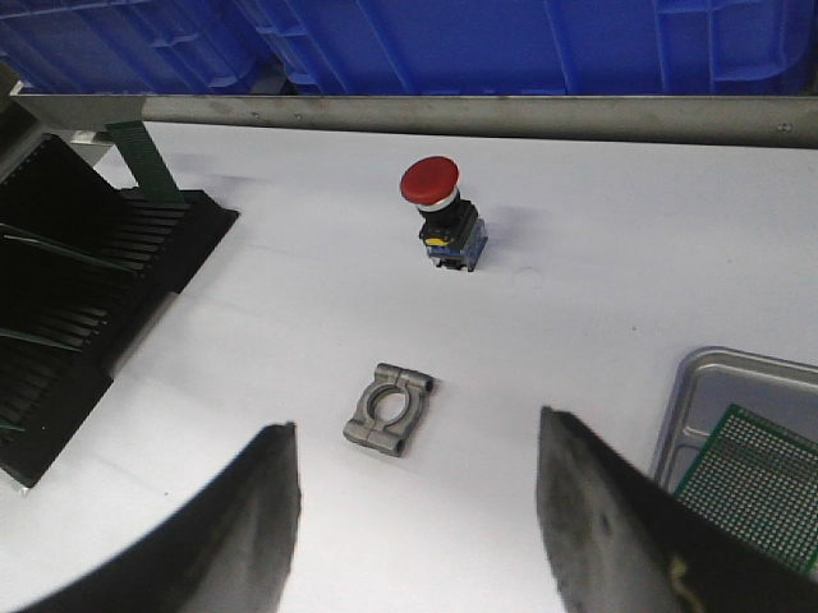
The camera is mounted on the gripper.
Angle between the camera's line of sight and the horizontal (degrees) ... 48
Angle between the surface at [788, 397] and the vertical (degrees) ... 89
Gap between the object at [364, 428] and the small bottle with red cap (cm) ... 7.8
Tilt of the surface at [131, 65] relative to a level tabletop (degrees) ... 79
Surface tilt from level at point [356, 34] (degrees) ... 79
